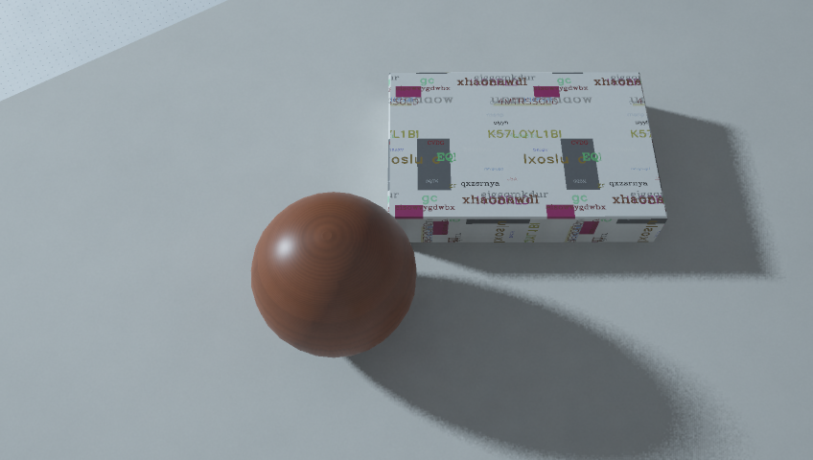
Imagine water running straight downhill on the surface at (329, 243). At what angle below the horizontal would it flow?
9°
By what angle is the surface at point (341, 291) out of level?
37°
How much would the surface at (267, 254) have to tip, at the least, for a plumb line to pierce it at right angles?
47°
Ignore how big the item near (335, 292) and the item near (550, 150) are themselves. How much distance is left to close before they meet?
0.6 cm
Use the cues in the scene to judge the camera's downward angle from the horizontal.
61°
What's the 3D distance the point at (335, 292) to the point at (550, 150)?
13.2 cm
